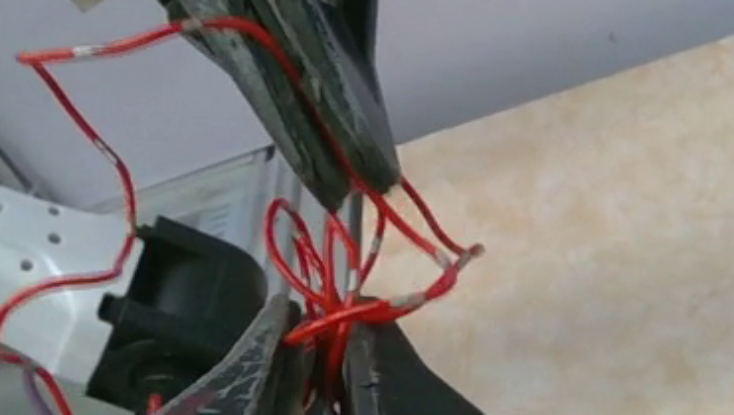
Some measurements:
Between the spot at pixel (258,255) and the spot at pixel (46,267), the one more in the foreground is the spot at pixel (46,267).
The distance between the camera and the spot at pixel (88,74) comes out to 0.676 metres.
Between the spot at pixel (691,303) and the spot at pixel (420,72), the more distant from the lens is the spot at pixel (420,72).
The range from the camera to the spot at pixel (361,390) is 0.104 metres.
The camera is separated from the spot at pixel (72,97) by 0.689 metres.
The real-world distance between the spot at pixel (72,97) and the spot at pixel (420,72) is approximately 0.282 metres.
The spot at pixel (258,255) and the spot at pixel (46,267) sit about 0.257 metres from each other.
